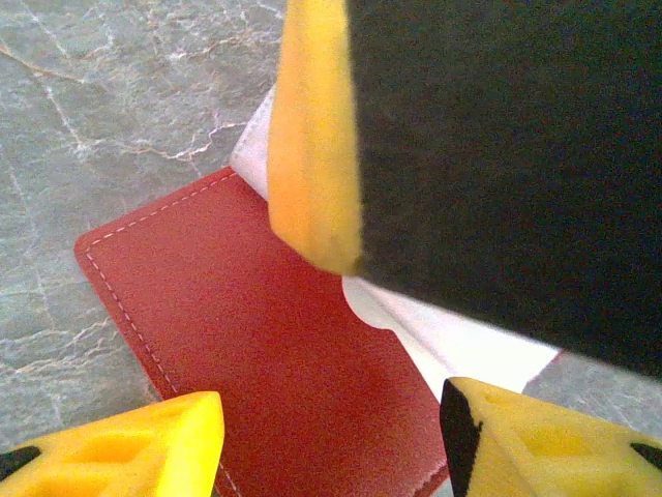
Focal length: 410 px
which nearer point column 16, row 374 or point column 422, row 103 - point column 422, row 103
farther one between point column 52, row 338 and point column 238, row 29 - point column 238, row 29
measured depth of point column 80, row 352 - 9.7cm
camera-to-point column 282, row 437 distance - 10.1cm
sensor-to-point column 244, row 319 distance - 10.6cm
